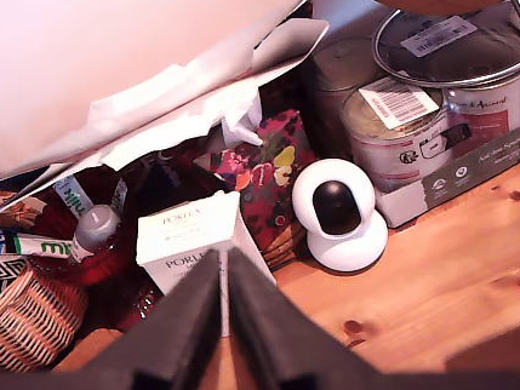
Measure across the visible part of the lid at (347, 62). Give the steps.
Actual span ≈ 6.8 cm
Edge pixels: (315, 71), (373, 56)
Span in pixels = √((373 − 315)² + (71 − 56)²) = 60 px
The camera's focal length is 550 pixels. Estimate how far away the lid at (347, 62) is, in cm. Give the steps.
Depth = focal length × actual span / span in pixels = 550 × 6.8 / 60 = 62.3 cm
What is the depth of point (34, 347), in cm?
59.9
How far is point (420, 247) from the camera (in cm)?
58.9
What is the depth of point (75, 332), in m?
0.646
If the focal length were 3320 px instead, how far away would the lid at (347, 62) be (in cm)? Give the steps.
Depth = focal length × actual span / span in pixels = 3320 × 6.8 / 60 = 376.3 cm
